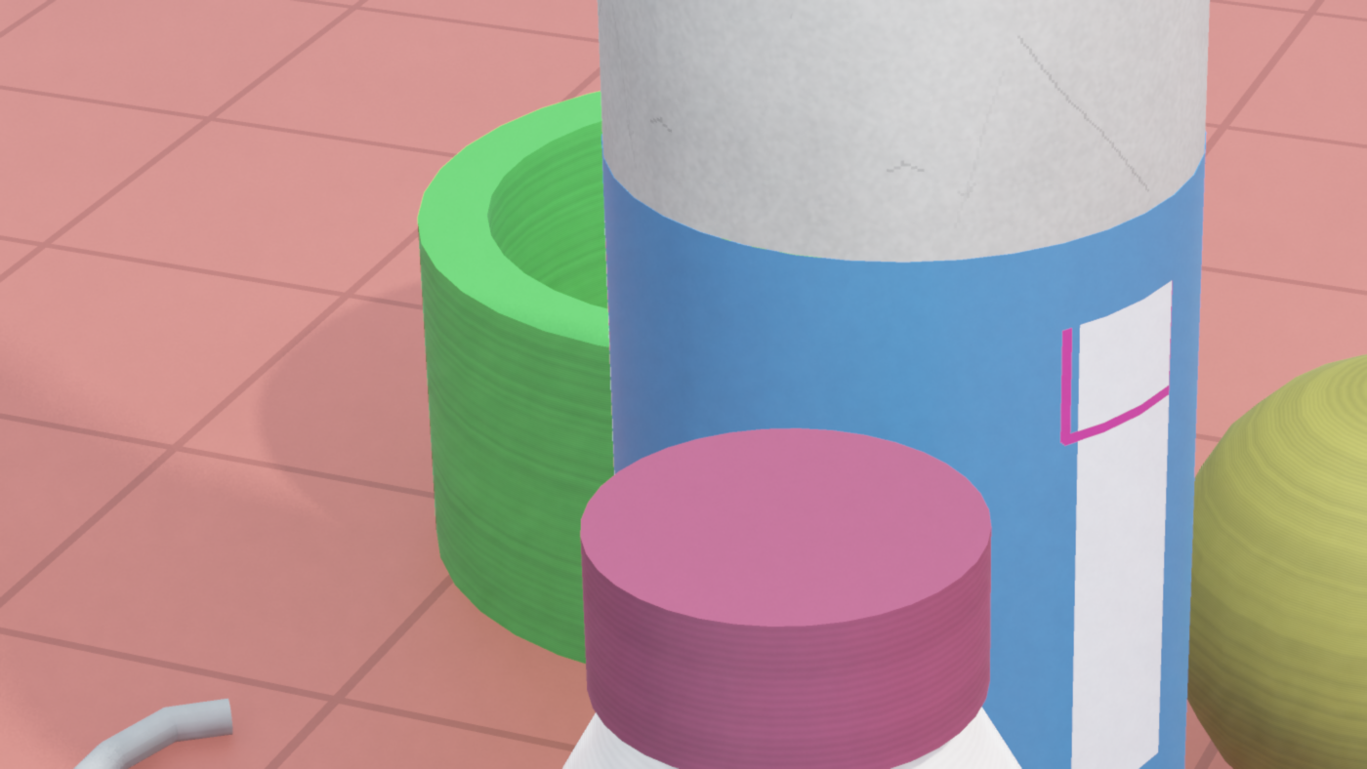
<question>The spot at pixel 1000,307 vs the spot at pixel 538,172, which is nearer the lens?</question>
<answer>The spot at pixel 1000,307</answer>
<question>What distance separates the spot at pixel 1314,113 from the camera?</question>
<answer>~70.4 cm</answer>
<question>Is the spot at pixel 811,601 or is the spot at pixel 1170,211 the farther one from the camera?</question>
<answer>The spot at pixel 1170,211</answer>
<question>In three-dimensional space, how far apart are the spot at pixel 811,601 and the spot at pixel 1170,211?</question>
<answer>~11.7 cm</answer>
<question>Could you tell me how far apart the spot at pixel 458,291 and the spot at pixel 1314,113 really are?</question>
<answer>~21.7 cm</answer>
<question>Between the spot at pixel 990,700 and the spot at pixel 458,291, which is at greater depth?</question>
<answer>The spot at pixel 458,291</answer>
